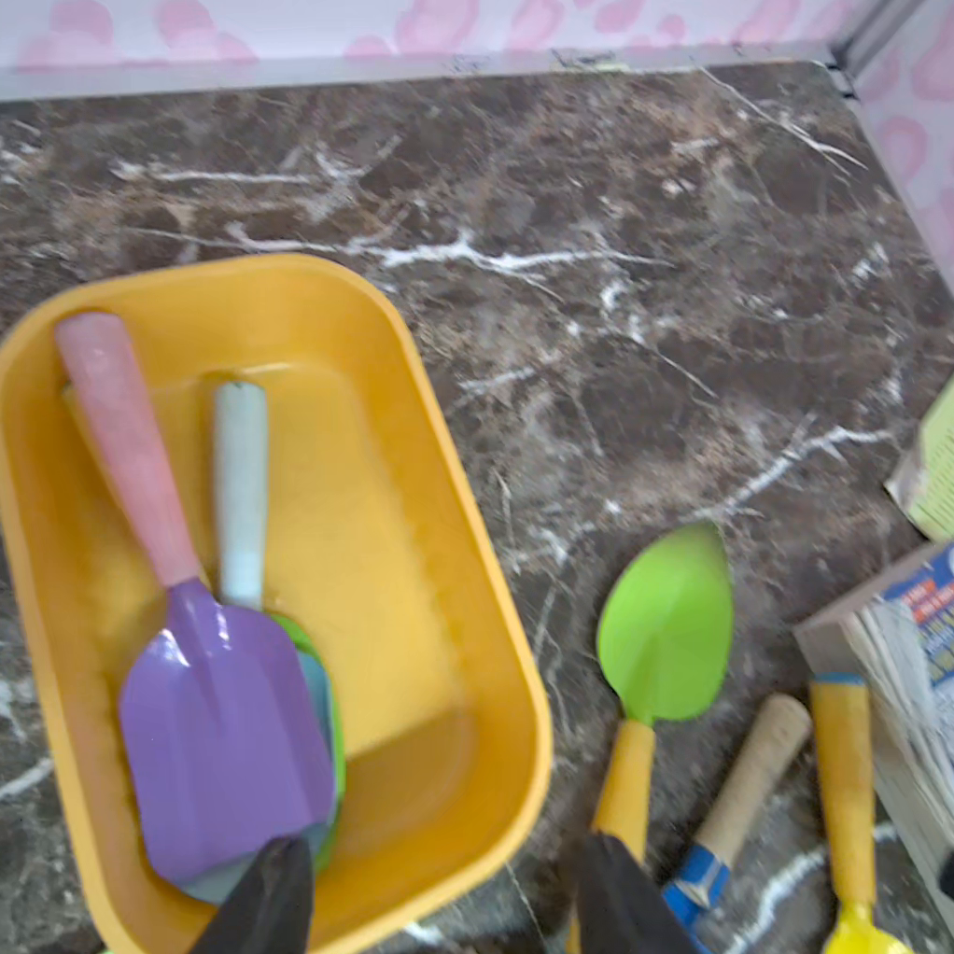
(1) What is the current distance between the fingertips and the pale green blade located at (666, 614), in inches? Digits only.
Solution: 10.5
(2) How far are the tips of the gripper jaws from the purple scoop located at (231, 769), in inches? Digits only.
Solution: 6.9
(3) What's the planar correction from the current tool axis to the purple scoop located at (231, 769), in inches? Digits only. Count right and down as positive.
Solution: (-3.2, 4.2)
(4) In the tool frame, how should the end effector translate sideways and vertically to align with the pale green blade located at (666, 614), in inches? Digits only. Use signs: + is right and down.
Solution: (4.7, 4.2)
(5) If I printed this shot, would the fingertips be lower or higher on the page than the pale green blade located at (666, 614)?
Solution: lower
